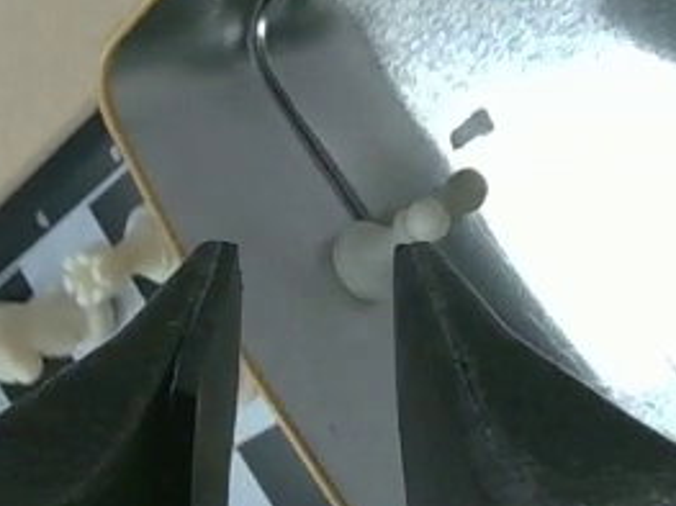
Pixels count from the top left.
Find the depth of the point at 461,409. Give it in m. 0.090
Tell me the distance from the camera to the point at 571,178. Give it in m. 0.202
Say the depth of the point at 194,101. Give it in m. 0.213
